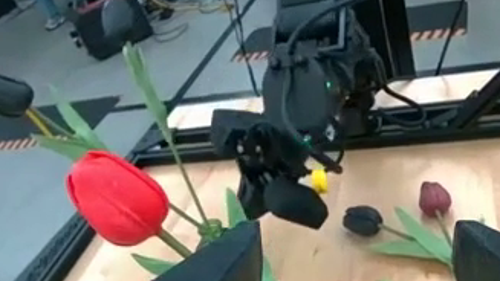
Question: Give your best guess for how wide the red tulip at (120, 199) is. Use a full sentence.
Answer: Measured across, the red tulip at (120, 199) comes to 32 millimeters.

Question: Along its longest axis, how long is the red tulip at (120, 199)? Use a full sentence.
Answer: The estimated length of the red tulip at (120, 199) is 46 millimeters.

